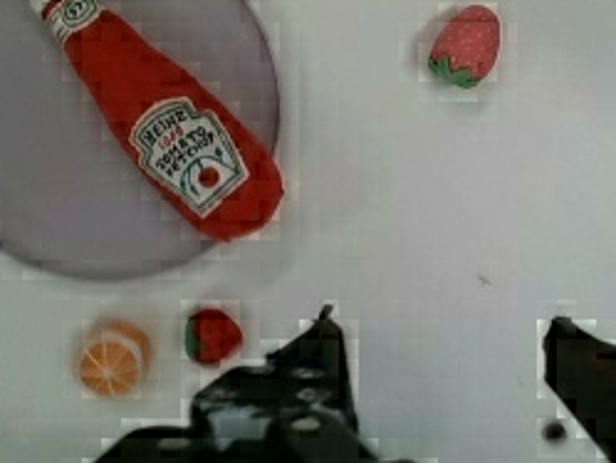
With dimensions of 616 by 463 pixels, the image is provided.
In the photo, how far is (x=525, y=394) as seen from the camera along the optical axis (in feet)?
1.810

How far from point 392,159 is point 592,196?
0.484ft

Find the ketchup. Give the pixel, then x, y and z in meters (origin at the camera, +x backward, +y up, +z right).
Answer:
(159, 129), at (-0.480, 0.064, -0.093)

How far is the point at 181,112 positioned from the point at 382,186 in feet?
0.520

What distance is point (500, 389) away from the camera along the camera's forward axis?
1.810 ft

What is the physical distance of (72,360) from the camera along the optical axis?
0.548 metres

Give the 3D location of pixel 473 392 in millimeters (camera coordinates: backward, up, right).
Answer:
(-552, -115, 118)

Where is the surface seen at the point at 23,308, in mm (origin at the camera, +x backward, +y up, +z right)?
(-546, -55, -202)

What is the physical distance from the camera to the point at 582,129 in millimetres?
560

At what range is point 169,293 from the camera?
1.810 feet

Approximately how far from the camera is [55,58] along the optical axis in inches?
20.71

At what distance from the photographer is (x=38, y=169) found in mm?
536

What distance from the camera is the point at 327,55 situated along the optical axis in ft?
1.813

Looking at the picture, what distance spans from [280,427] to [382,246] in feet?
1.473

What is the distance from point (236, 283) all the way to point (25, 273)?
149 millimetres
